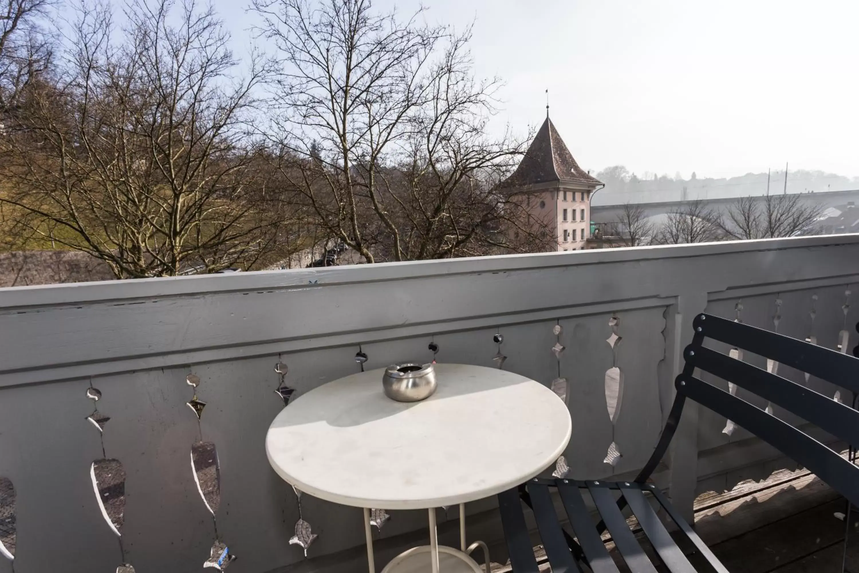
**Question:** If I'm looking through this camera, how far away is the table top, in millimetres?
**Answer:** Its depth is about 906 millimetres.

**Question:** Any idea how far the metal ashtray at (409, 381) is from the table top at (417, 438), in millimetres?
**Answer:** I get 141 millimetres.

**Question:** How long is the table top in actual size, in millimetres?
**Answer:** close to 567 millimetres

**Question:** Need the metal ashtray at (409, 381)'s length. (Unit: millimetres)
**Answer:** 114 millimetres or so.

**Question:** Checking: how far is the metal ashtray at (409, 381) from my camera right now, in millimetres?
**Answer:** Estimated at 1016 millimetres.

